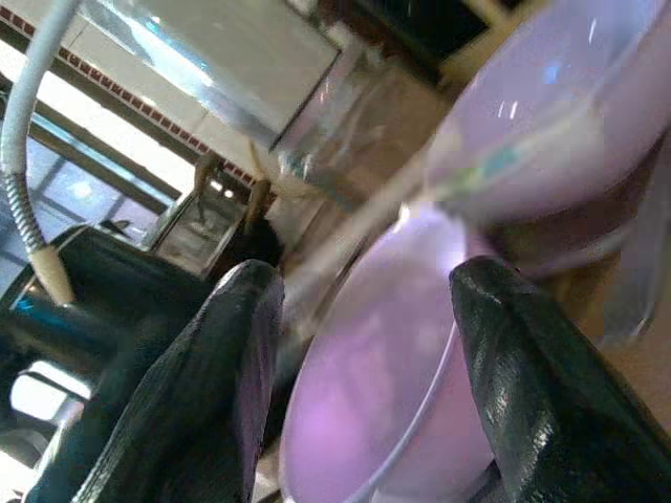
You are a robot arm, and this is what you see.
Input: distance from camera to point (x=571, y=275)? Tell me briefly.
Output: The estimated depth of point (x=571, y=275) from the camera is 19.8 cm.
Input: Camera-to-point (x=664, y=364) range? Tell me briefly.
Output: Relative to the camera, point (x=664, y=364) sits at a depth of 14.4 cm.
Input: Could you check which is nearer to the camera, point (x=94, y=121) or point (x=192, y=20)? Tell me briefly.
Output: Checking point (x=94, y=121) against point (x=192, y=20), the one with less depth is point (x=192, y=20).
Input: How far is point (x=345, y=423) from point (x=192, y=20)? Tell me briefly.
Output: The straight-line distance between point (x=345, y=423) and point (x=192, y=20) is 31.1 cm.
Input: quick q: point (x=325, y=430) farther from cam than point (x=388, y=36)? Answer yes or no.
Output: no
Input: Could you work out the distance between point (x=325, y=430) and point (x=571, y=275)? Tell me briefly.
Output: Measured point to point, point (x=325, y=430) and point (x=571, y=275) are 14.1 cm apart.
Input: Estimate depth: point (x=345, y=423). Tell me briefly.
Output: In this image, the depth of point (x=345, y=423) is roughly 21.0 cm.
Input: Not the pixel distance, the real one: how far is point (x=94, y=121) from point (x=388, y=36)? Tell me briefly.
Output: As the crow flies, point (x=94, y=121) to point (x=388, y=36) is 67.0 cm.
